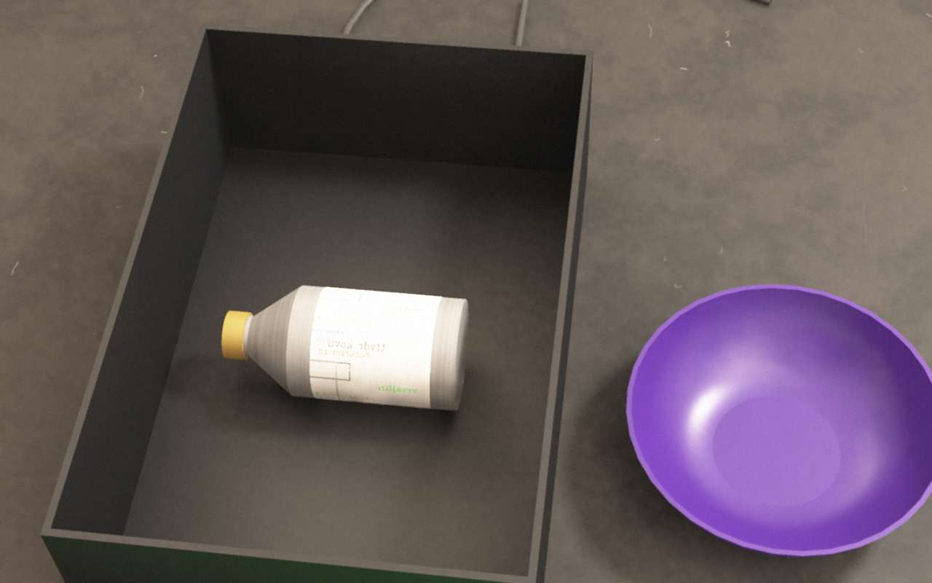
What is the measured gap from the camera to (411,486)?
38.51 inches

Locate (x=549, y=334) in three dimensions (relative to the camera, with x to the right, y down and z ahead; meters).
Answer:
(0.055, 0.028, 1.042)

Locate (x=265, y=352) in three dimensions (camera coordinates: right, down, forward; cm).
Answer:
(-12.4, 3.7, 98.2)

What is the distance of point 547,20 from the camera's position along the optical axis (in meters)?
1.22

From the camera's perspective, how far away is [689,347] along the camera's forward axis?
3.295 feet

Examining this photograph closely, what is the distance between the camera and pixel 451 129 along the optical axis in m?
1.10

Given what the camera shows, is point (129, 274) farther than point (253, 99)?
No

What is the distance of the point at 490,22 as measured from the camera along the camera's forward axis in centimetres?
121.9

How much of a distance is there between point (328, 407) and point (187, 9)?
389 millimetres

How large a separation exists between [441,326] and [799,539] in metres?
0.25

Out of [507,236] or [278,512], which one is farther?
[507,236]

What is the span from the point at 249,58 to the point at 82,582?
1.238ft

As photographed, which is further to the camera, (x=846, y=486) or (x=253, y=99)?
(x=253, y=99)

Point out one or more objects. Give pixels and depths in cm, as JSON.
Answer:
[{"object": "bottle", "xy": [357, 345], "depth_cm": 96.4}]

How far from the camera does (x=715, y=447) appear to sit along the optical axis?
98.7 cm

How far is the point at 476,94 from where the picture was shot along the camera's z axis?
42.19 inches

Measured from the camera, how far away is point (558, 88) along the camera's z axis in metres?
1.06

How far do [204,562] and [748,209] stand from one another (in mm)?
471
